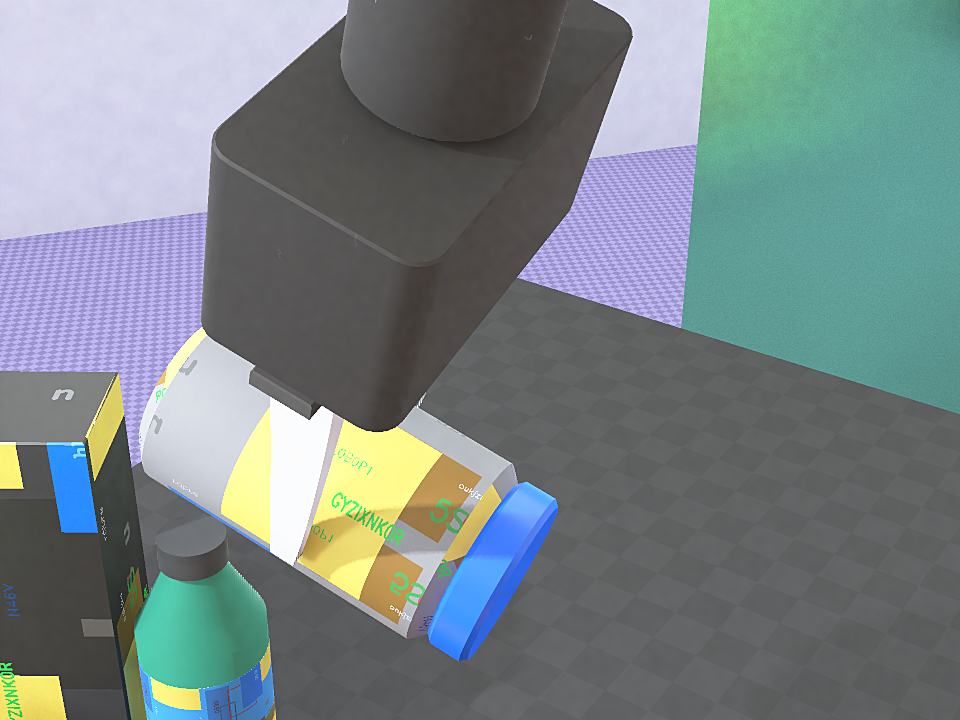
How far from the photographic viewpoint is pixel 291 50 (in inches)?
125.25

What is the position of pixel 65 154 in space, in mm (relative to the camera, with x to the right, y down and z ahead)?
(-929, -460, 3102)

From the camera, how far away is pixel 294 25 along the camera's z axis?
10.358 feet

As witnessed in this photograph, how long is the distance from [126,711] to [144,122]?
105.31 inches

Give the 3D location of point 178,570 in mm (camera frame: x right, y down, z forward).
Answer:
(-127, 89, 582)

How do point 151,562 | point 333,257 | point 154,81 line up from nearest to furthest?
1. point 333,257
2. point 151,562
3. point 154,81

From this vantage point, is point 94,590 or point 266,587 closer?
point 94,590

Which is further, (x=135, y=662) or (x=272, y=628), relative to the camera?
(x=272, y=628)

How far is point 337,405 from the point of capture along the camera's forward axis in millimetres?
333

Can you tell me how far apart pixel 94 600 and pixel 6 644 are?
0.159ft

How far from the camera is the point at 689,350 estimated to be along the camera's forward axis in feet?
3.436

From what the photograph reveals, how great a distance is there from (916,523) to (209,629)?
468 millimetres

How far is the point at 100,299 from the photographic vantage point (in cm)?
288.1

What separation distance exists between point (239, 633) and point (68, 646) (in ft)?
0.250

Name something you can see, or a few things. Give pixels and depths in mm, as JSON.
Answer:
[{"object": "jar", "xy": [379, 511], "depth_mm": 424}]

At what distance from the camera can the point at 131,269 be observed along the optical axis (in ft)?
9.869

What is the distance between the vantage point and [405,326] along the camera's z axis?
303mm

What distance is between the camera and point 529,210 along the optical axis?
0.342 m
